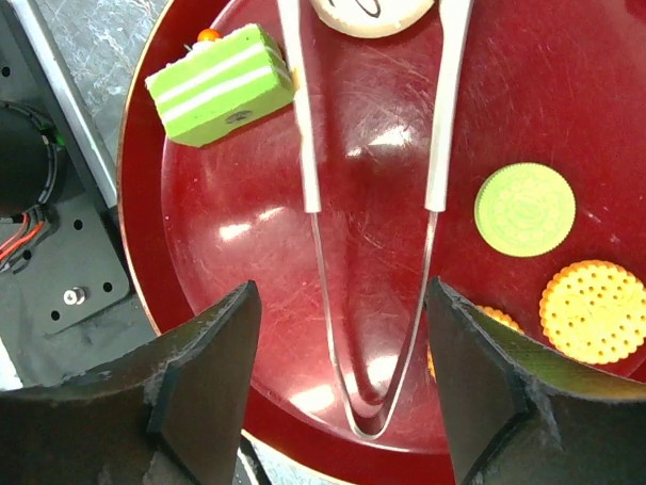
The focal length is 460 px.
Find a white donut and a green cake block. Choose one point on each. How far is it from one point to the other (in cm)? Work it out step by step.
White donut: at (370, 10), depth ~ 21.2 cm
Green cake block: at (225, 86), depth ~ 22.1 cm
Difference in the image plane ~ 7.6 cm
Depth difference = 22.1 - 21.2 = 0.9 cm
Total distance = sqrt(difference in the image plane**2 + depth difference**2) = sqrt(7.6**2 + 0.9**2) = 7.7 cm
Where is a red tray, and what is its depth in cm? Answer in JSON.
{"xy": [617, 83], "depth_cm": 21.4}
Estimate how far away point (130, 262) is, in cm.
24.2
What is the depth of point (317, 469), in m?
0.232
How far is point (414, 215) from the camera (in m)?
0.236
